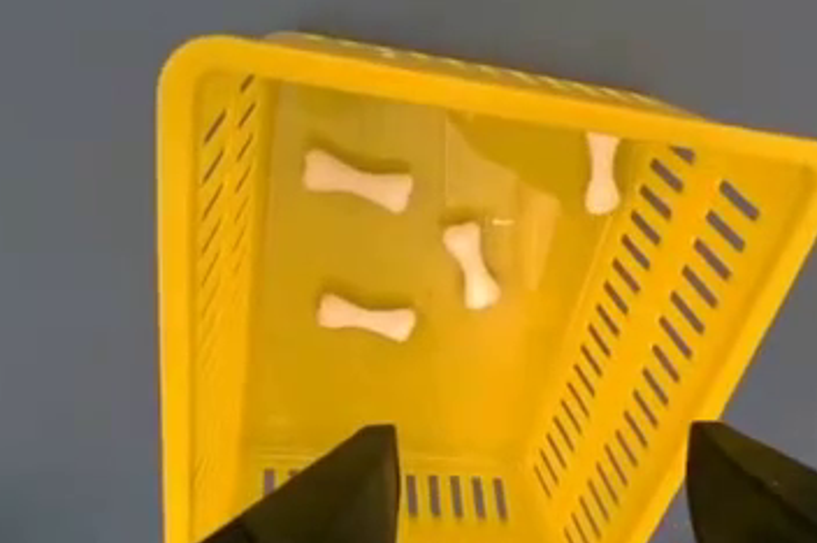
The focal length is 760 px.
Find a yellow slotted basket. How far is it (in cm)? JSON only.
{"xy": [483, 314], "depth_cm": 20.8}
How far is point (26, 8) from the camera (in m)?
0.148
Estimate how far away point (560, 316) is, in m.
0.212
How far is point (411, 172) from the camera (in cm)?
17.9
